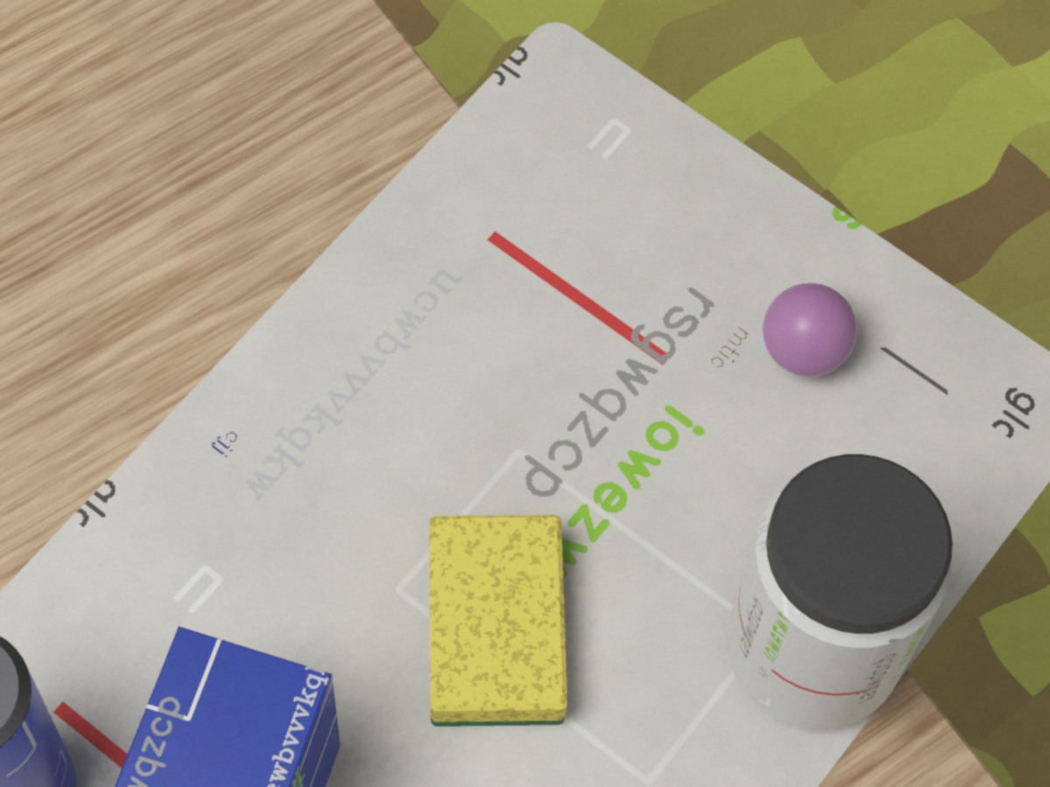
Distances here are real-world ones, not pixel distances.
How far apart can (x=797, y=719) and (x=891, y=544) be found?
4.90 inches

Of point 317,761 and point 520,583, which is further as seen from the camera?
point 520,583

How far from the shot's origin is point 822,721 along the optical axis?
3.355 feet

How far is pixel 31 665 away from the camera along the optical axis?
103.8cm

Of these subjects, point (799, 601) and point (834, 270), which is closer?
point (799, 601)

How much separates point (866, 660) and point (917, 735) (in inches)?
4.12

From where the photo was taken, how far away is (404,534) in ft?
3.510

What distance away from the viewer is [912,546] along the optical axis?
933mm

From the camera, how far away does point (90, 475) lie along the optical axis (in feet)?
3.536

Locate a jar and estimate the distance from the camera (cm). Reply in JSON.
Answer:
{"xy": [838, 590], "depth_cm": 92.4}

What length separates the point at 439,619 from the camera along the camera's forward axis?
3.370 ft

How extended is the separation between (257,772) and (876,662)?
0.247m

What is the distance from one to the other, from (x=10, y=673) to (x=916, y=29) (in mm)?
1287

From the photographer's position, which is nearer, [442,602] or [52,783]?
[52,783]

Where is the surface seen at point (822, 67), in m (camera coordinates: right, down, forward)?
(0.245, -0.269, 1.984)

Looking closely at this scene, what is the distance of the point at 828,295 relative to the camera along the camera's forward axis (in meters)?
1.083

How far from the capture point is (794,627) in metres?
0.941

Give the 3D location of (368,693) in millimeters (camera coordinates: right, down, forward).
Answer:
(-67, 130, 1038)
